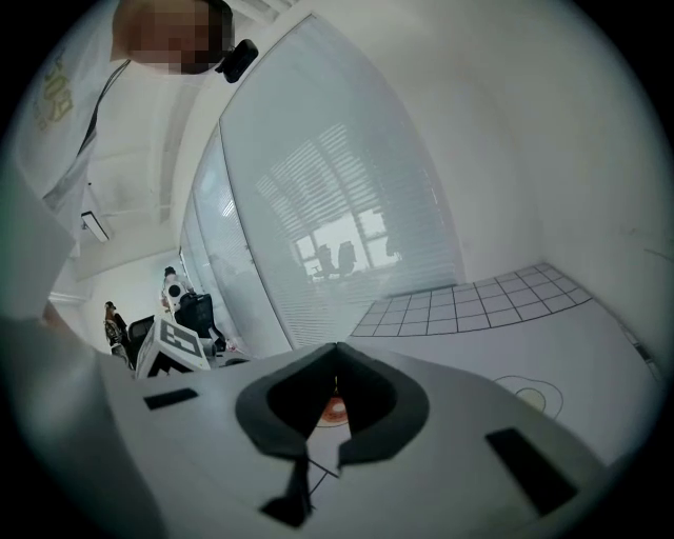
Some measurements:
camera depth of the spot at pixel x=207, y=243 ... 147.0cm
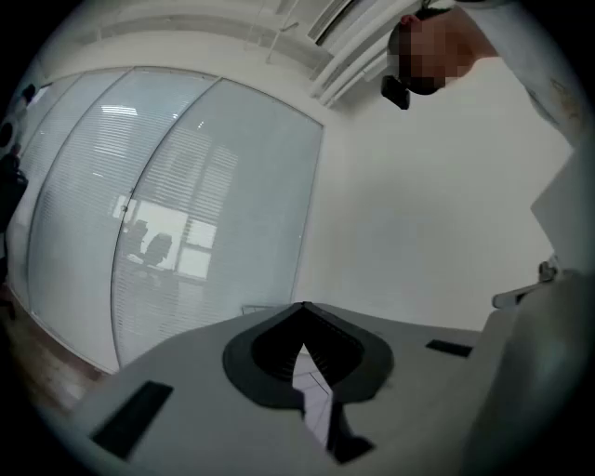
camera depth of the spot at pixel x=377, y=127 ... 96.2cm
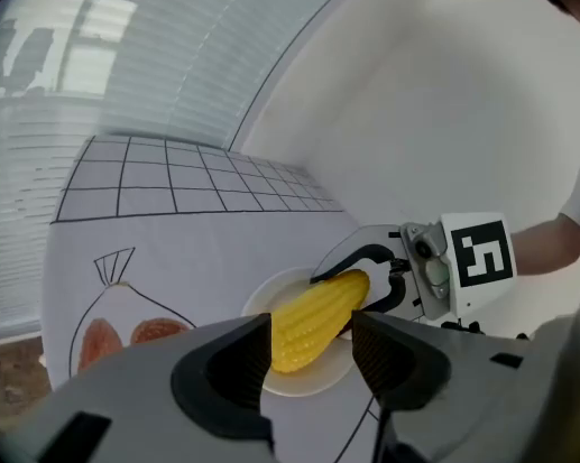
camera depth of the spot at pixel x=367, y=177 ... 47.0cm
